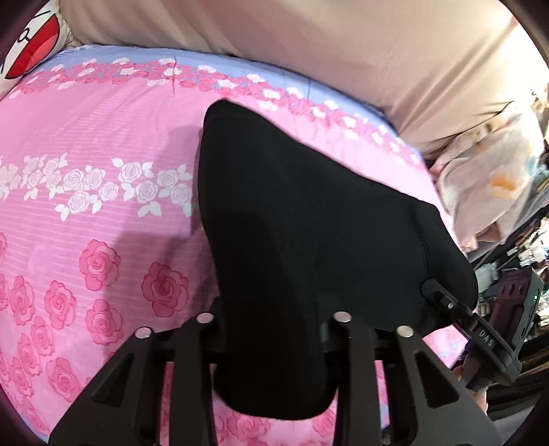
deeper of the beige curtain at (308, 44) and the surface at (415, 188):
The surface at (415, 188)
deeper of the surface at (370, 341) and the surface at (281, 53):
The surface at (281, 53)
deeper of the surface at (245, 366) and the surface at (119, 273):
The surface at (119, 273)
deeper of the surface at (177, 241) and the surface at (172, 138):
The surface at (172, 138)
spatial distance the beige curtain at (308, 44) to the surface at (281, 53):
0.07 m
